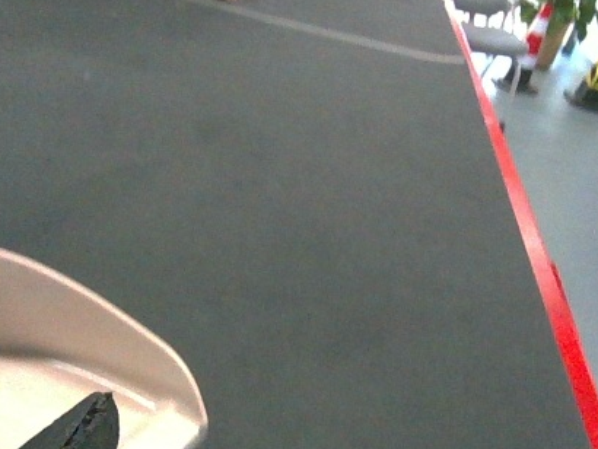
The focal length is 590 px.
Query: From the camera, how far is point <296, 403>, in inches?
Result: 18.6in.
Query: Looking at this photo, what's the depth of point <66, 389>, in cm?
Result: 27.8cm.
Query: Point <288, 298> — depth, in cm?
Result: 58.6cm.
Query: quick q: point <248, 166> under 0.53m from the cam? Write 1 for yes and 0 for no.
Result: 0
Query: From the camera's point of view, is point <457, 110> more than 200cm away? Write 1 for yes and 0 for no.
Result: 0
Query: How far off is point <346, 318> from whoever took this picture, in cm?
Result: 57.7cm.
